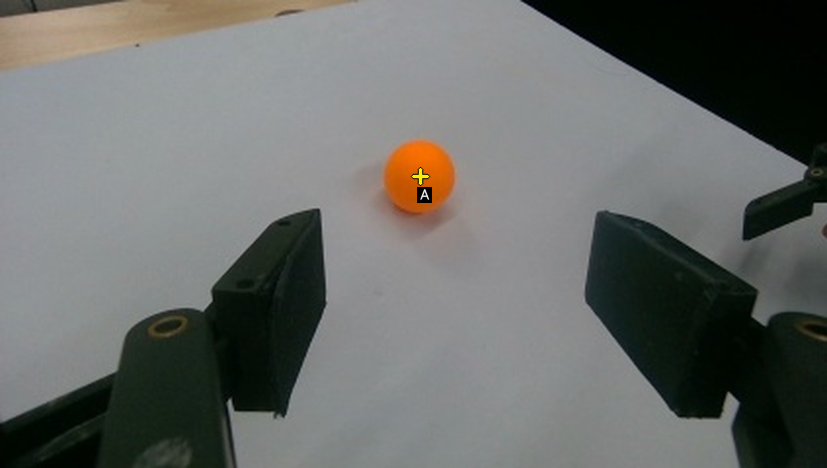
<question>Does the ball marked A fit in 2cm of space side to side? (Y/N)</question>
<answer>N</answer>
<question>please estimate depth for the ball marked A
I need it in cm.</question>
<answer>22.6</answer>
